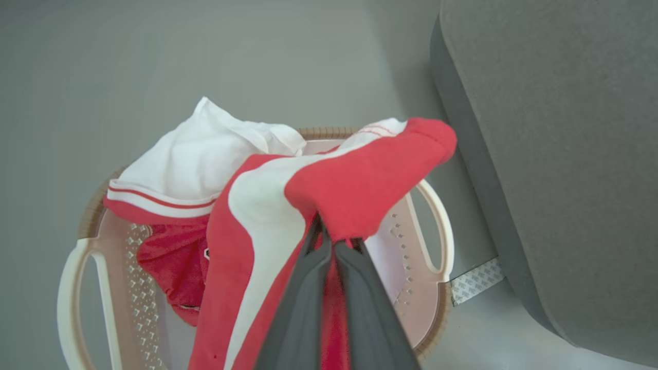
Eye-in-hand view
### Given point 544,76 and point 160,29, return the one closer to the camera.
point 544,76

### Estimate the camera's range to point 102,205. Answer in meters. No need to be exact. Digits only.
0.18

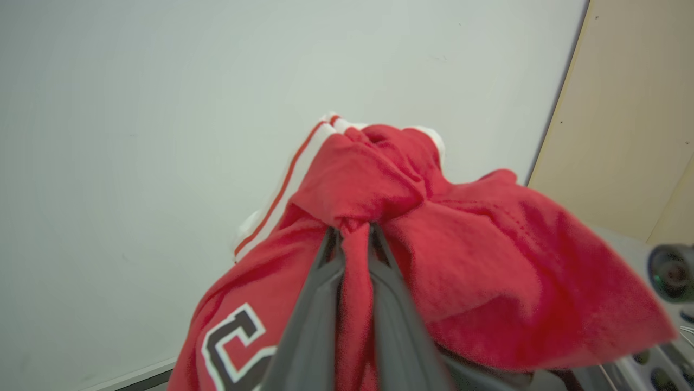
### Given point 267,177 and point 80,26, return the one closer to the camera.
point 80,26

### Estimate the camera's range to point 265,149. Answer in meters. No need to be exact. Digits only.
0.59

